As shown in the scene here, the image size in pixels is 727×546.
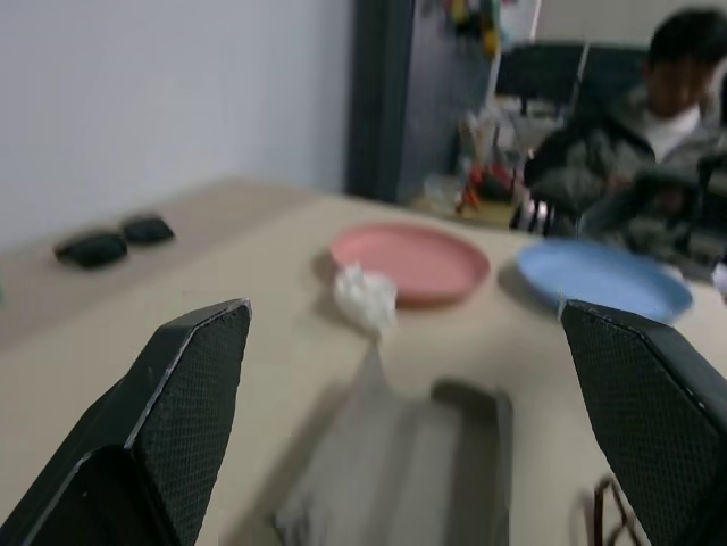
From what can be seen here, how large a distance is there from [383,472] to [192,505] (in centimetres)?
22.6

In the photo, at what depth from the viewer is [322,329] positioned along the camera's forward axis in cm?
41.5

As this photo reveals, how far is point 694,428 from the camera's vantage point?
0.061m

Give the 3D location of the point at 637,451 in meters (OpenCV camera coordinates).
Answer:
(0.045, 0.029, 0.073)

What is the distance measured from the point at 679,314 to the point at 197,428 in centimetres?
54.4

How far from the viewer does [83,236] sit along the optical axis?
503mm

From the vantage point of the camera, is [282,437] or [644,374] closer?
[644,374]

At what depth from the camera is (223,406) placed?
0.274 ft

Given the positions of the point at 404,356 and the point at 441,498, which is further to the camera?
the point at 404,356

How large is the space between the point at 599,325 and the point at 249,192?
76.2cm

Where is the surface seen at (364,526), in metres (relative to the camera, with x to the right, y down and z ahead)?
(0.000, 0.134, 0.239)

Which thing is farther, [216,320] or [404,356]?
[404,356]

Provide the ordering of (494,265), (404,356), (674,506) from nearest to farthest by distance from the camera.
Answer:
(674,506) → (404,356) → (494,265)

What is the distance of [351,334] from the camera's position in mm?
411

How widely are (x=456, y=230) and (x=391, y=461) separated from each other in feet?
1.549

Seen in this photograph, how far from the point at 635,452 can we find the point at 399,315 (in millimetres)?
376

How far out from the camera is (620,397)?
0.257 feet

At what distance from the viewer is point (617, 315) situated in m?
0.084

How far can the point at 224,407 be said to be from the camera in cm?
8.4

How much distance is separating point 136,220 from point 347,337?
1.104ft

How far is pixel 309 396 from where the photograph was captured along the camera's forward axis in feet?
1.088

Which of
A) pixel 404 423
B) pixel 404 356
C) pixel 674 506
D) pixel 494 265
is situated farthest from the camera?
pixel 494 265

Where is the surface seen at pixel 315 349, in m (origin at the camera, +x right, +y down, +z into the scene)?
(-0.042, 0.063, 0.387)
